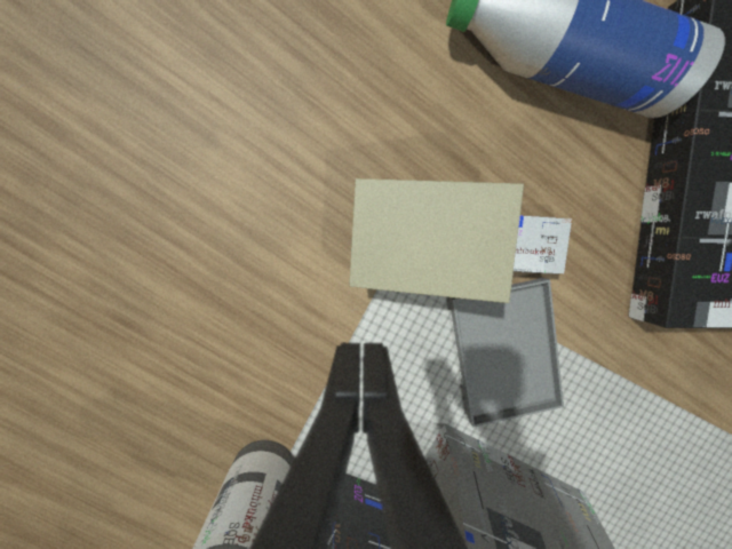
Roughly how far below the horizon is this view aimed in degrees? 81°
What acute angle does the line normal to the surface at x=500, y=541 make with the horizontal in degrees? 16°
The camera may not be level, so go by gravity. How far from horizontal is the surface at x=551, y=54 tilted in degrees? 56°
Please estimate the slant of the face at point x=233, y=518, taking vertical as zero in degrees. 0°
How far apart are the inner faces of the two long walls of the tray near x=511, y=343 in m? 0.079 metres
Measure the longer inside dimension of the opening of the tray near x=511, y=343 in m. 0.111 metres
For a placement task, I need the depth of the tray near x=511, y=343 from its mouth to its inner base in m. 0.008 metres
